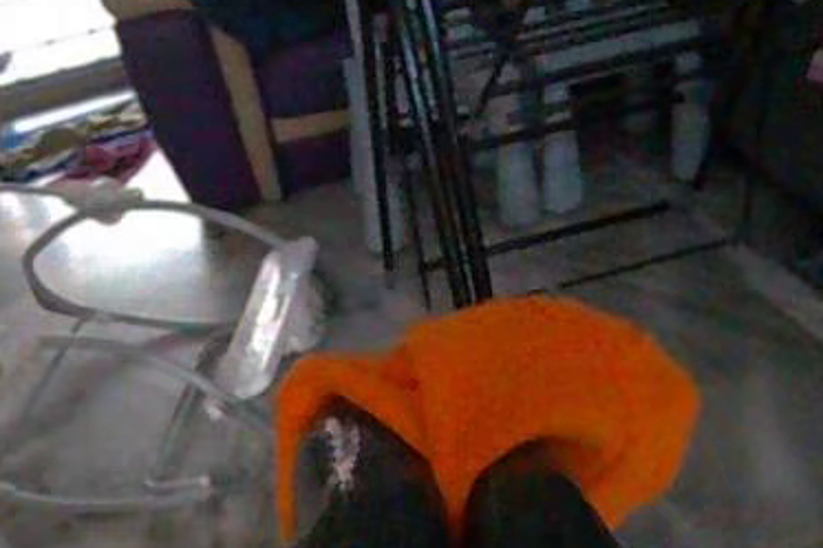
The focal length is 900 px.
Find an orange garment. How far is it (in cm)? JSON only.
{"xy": [512, 385], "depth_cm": 8.7}
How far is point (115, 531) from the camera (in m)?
1.13
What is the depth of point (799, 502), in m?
1.01
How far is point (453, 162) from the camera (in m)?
0.74
